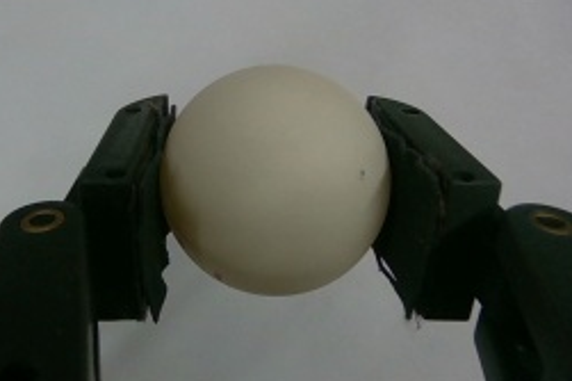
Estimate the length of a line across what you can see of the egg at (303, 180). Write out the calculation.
True size ≈ 3.9 cm
Opposite edges: (160, 180), (388, 180)
Size in pixels = 388 - 160 = 228 px
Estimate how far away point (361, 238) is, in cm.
8.1
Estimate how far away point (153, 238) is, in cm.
8.5
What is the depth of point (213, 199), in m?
0.080
